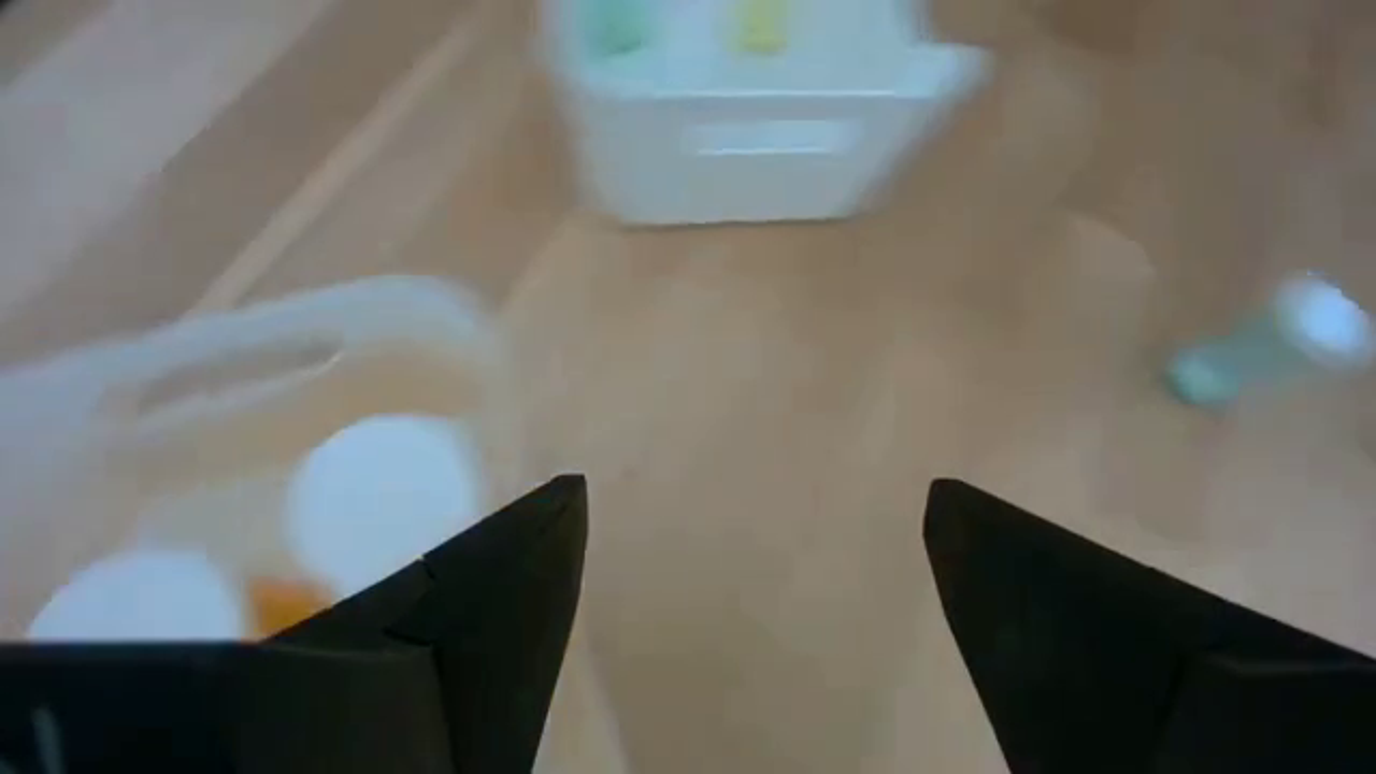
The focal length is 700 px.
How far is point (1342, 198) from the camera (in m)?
0.348
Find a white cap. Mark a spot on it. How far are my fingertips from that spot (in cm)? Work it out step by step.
Where the fingertips would meet: pixel (758, 515), depth: about 11.0 cm
White cap: pixel (151, 594), depth: about 15.0 cm
Ahead = object depth - fingertip depth = 15.0 - 11.0 = 4.0 cm
Right of the fingertips: about -12.9 cm
Down from the fingertips: about 2.5 cm
Distance = sqrt(ahead^2 + right^2 + down^2) = sqrt(4.0^2 + (-12.9)^2 + 2.5^2) = 13.7 cm
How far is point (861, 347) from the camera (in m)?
0.278
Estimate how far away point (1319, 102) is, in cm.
36.9
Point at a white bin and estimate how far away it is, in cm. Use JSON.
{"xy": [727, 132], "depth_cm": 23.2}
